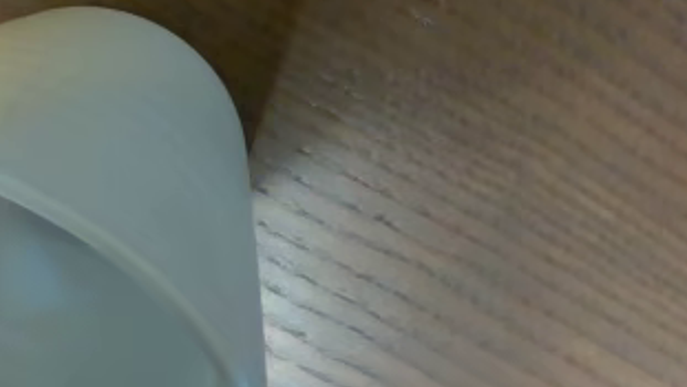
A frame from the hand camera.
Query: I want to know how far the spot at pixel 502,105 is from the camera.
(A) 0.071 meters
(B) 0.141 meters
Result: (B)
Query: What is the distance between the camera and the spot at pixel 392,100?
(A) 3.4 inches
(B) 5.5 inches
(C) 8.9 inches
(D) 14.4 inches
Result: (B)
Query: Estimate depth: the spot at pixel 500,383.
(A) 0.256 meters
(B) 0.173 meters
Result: (B)
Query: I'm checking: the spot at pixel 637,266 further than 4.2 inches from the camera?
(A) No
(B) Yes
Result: (B)
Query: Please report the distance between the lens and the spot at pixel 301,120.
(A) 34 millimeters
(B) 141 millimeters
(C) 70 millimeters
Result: (B)
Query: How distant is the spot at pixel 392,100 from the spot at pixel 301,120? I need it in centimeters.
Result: 1.8 centimeters
